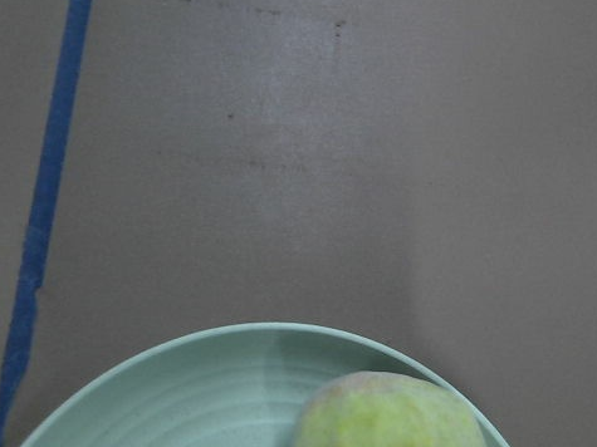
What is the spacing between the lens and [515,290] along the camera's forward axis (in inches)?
10.74

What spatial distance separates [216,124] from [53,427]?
0.15 metres

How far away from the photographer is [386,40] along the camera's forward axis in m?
0.30

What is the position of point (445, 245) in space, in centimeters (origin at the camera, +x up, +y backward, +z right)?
(-1.0, -27.4, 6.9)

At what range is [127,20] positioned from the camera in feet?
0.92

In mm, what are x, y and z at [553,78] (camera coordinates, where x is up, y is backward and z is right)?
(76, -305, 133)

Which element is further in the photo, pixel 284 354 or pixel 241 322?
pixel 241 322

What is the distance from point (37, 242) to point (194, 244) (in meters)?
0.07

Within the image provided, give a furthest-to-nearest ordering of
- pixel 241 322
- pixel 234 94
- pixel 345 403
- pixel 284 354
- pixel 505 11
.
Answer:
1. pixel 505 11
2. pixel 234 94
3. pixel 241 322
4. pixel 284 354
5. pixel 345 403

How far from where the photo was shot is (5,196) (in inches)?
9.93

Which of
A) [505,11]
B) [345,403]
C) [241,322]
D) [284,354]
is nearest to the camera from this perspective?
[345,403]

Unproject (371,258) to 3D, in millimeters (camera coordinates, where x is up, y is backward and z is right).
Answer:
(-16, -267, 34)

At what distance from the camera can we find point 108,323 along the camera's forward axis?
245 millimetres

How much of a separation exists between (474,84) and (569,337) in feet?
0.43

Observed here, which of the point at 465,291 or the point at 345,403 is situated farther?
the point at 465,291

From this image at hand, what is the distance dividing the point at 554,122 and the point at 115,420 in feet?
0.82

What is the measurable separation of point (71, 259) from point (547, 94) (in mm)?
246

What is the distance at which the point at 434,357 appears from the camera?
0.26m

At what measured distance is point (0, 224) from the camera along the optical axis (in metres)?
0.25

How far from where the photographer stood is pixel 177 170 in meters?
0.27

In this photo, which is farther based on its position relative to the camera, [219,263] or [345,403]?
[219,263]

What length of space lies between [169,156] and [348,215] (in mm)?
87

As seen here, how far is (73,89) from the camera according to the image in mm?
268
